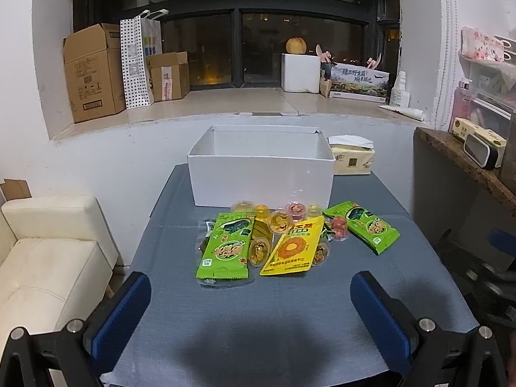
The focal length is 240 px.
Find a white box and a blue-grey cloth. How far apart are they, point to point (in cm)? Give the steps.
White box: pixel (271, 165), depth: about 44.9 cm
Blue-grey cloth: pixel (284, 334), depth: about 28.4 cm
Offset across the image: about 24.2 cm
Depth offset = 44.9 - 28.4 = 16.5 cm
Straight-line distance = sqrt(offset across the image^2 + depth offset^2) = sqrt(24.2^2 + 16.5^2) = 29.3 cm
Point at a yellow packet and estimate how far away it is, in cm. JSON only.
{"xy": [292, 254], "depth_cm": 35.9}
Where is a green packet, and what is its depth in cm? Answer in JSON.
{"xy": [378, 235], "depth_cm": 40.7}
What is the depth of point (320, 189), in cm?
47.1
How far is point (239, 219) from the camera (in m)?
0.417
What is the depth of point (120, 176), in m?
0.770
